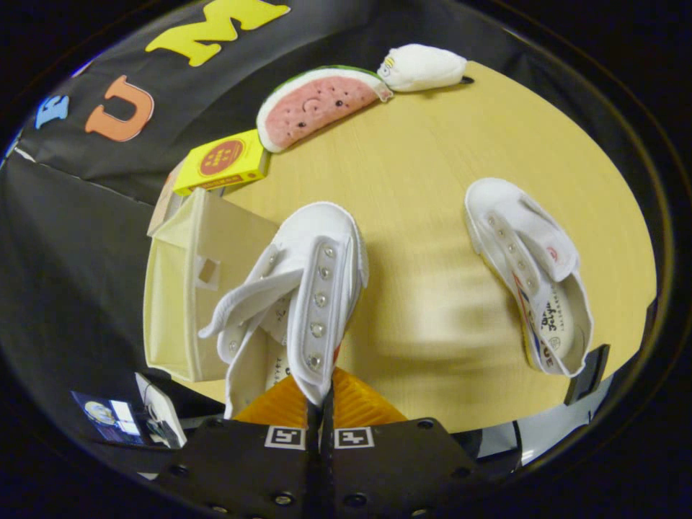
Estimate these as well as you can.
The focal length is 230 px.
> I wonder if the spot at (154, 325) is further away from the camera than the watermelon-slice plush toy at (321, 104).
no
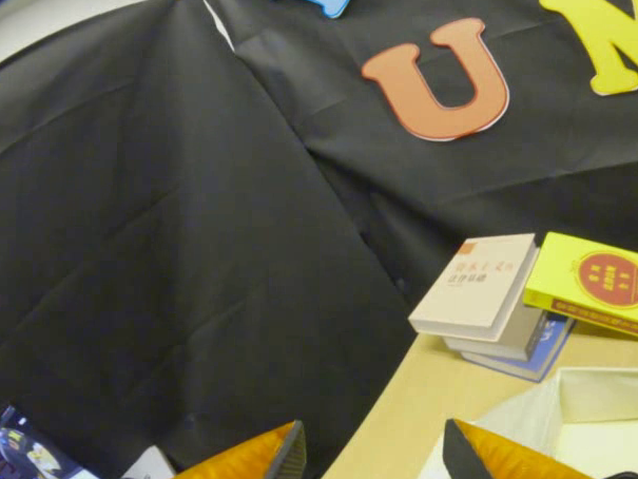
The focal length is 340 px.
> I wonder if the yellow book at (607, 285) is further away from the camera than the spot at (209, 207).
no
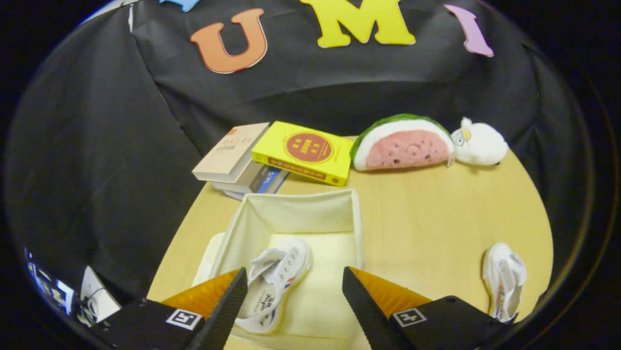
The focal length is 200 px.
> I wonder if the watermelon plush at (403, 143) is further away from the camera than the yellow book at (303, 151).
no
